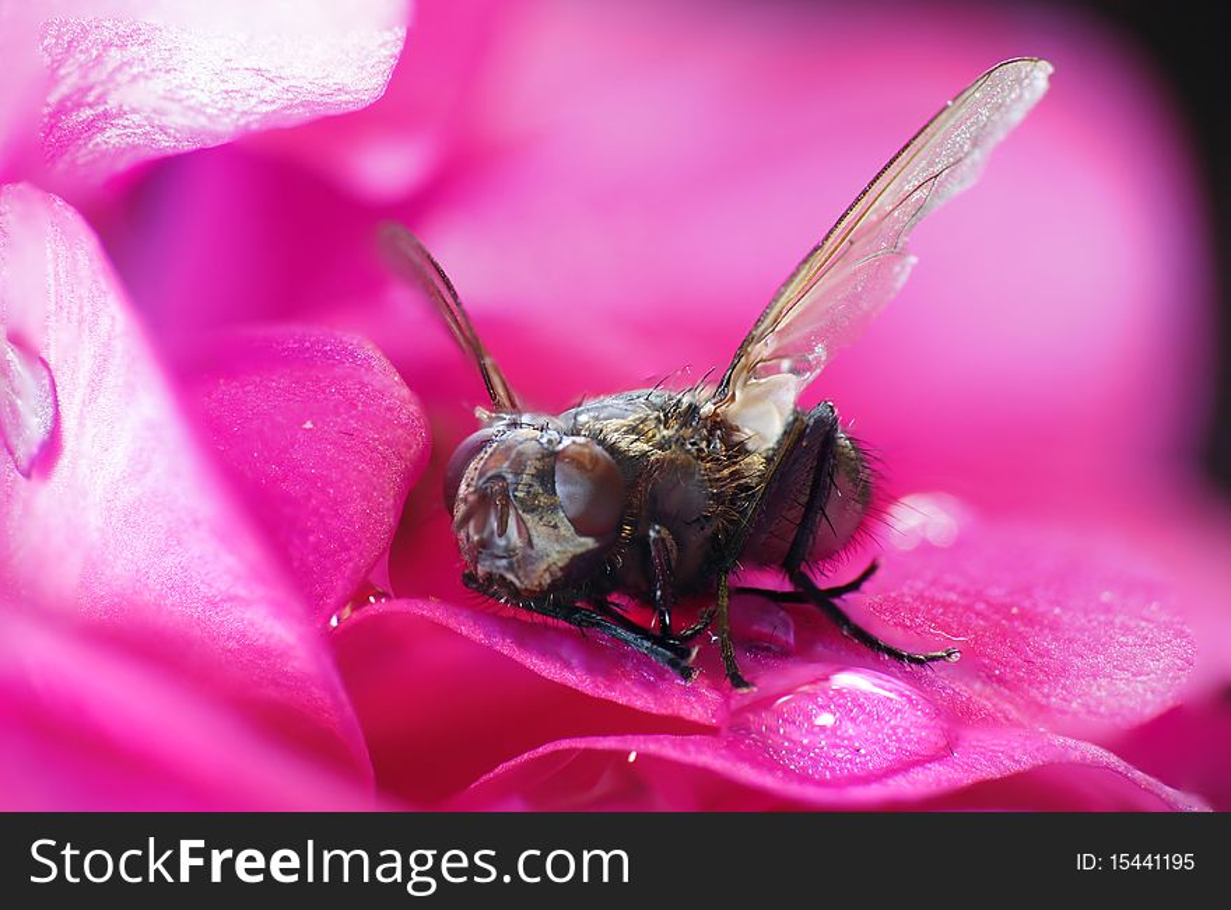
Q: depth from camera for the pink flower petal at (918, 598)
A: 3.1 centimetres.
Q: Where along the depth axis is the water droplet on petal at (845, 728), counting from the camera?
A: 2.6 centimetres.
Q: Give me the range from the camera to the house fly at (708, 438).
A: 2.9 centimetres.
